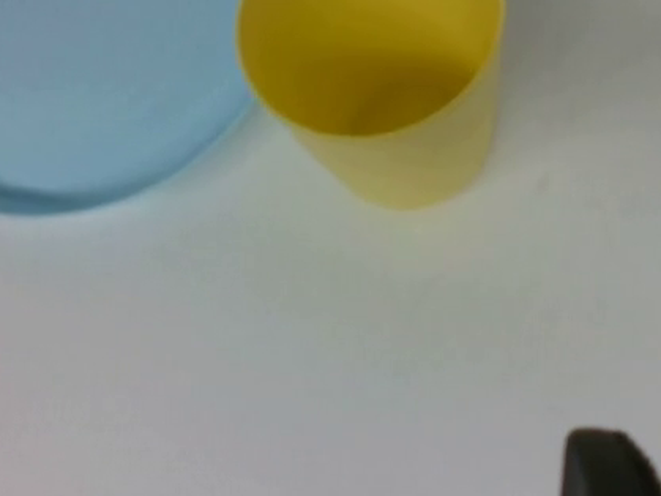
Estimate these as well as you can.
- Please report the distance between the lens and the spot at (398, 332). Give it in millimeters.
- The spot at (398, 332) sits about 338 mm away.
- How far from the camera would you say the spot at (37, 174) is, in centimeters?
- Estimated at 39.5 cm.
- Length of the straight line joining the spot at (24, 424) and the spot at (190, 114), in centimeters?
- Straight line: 13.6 cm.
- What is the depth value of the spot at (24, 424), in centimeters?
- Approximately 36.2 cm.
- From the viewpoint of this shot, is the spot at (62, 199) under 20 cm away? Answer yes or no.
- no
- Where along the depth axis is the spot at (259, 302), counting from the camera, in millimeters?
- The depth is 355 mm.
